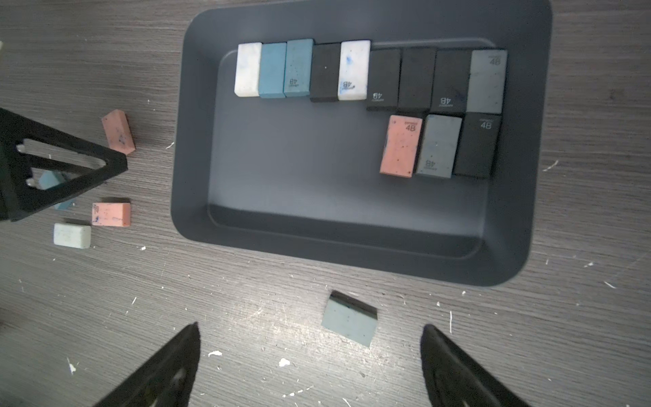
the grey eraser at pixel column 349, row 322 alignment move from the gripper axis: 3 centimeters right, 9 centimeters down.
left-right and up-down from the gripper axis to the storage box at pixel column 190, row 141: 12 centimeters left, 4 centimeters up.
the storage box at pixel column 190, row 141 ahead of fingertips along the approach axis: 15 centimeters.
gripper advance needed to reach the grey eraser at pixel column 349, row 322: 7 centimeters.
